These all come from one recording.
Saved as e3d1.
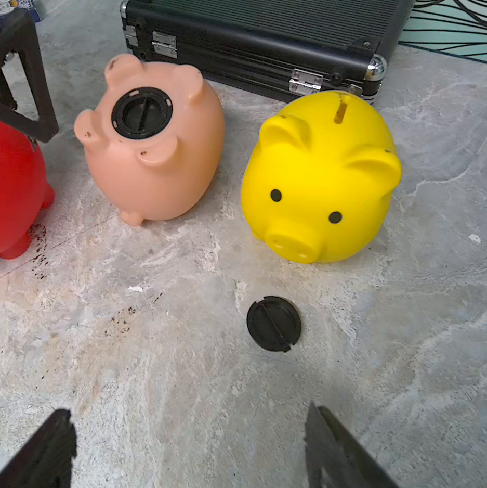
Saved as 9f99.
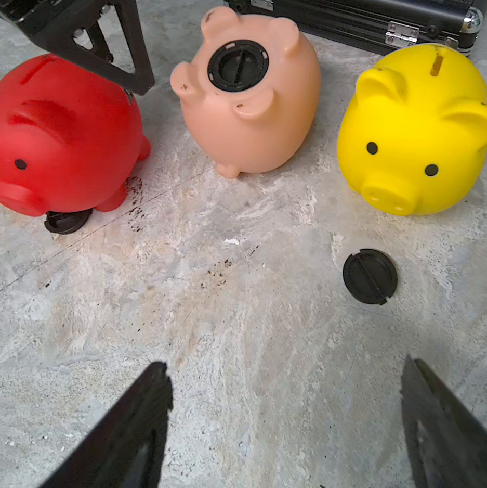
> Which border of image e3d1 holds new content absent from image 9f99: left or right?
right
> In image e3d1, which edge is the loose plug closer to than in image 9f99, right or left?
left
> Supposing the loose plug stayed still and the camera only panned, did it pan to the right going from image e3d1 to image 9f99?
no
